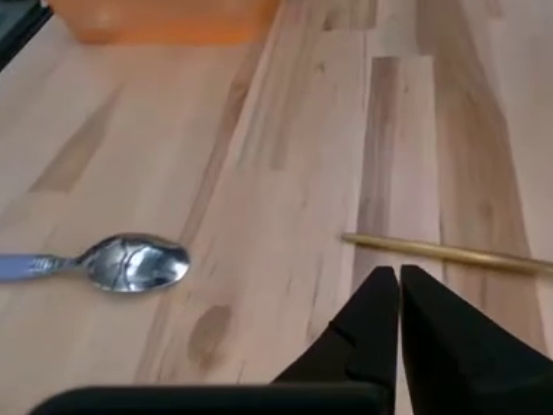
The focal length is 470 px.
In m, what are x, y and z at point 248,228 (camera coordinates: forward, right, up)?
(0.267, -0.014, -0.012)

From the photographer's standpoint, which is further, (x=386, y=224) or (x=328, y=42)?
(x=328, y=42)

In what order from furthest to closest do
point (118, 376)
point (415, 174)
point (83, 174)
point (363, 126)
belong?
point (83, 174) → point (363, 126) → point (415, 174) → point (118, 376)

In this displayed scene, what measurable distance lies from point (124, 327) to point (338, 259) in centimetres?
11.1

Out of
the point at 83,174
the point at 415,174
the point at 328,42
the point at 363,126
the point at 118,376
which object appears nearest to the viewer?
the point at 118,376

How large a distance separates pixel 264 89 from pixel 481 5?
0.192m

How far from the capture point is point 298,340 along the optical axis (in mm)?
219

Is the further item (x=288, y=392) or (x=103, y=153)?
(x=103, y=153)

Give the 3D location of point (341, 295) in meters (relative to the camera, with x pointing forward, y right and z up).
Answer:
(0.228, 0.032, -0.043)

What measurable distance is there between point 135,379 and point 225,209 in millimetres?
100

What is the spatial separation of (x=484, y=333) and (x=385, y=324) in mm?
15

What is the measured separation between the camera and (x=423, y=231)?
239 millimetres

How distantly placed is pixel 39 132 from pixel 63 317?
16.5cm

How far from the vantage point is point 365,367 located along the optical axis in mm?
60

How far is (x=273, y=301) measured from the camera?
9.24 inches

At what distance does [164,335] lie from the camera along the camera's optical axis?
0.777 ft

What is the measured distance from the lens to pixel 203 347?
22.8 centimetres

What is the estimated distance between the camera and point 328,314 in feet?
0.731

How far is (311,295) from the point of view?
23.2 cm

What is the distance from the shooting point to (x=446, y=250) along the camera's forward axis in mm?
226

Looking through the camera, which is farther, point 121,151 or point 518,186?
point 121,151

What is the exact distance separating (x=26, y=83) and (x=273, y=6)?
212 millimetres

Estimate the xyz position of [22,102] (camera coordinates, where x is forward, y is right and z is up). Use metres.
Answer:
(0.397, -0.193, 0.081)
